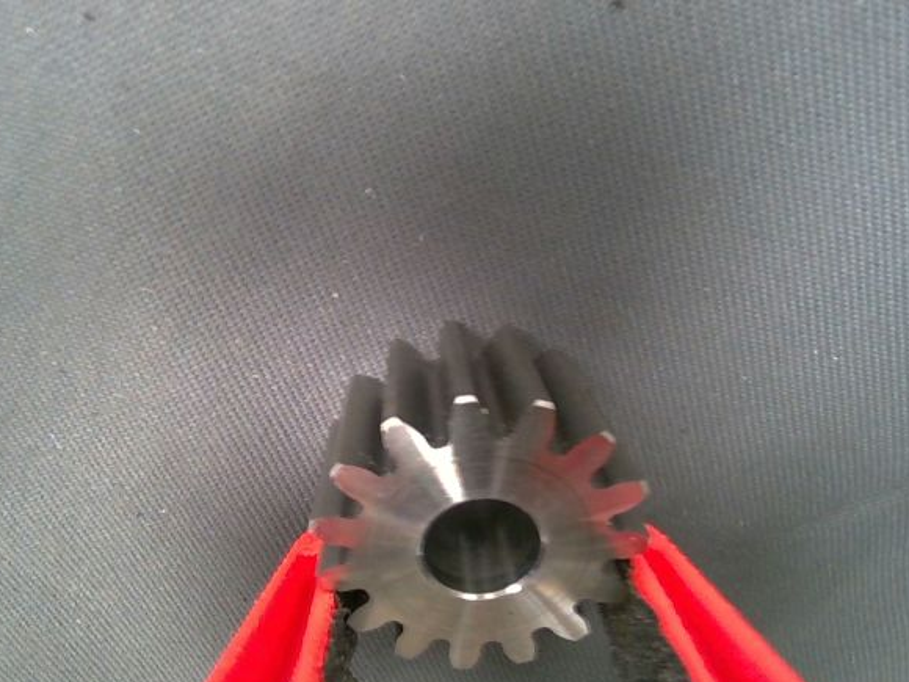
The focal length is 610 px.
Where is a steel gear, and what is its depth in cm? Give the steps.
Position in the image: (475, 544)
Edge pixels: (413, 655), (555, 371)
Apparent size = √((555 − 413)² + (655 − 371)²) = 318 px
True size ≈ 4.4 cm
Depth = focal length × true size ÷ apparent size = 610 × 4.4 ÷ 318 = 8.4 cm
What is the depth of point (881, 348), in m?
0.093
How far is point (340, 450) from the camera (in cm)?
7.6
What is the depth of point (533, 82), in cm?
7.7
